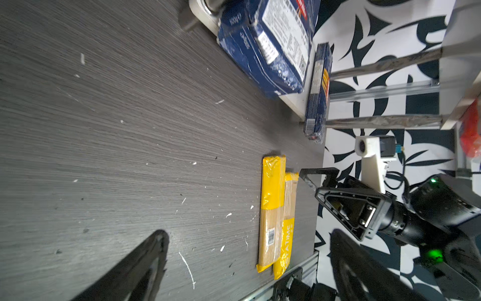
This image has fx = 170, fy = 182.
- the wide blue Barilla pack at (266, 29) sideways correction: 2.5 cm right.
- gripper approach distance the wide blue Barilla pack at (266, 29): 16.9 cm.
